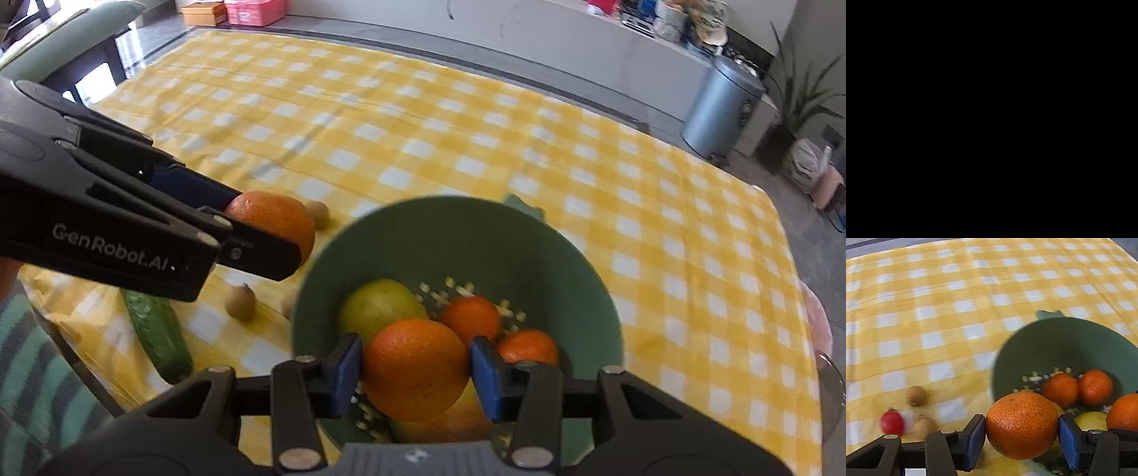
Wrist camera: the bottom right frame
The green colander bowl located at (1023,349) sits 29.2 centimeters from the camera.
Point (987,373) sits 33.7 centimeters from the camera.
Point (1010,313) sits 41.2 centimeters from the camera.
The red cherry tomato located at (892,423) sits 26.2 centimeters from the camera.
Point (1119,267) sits 55.9 centimeters from the camera.
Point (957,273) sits 46.6 centimeters from the camera.
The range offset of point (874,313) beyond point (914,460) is 29.0 centimeters.
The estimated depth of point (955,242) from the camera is 53.6 centimeters.
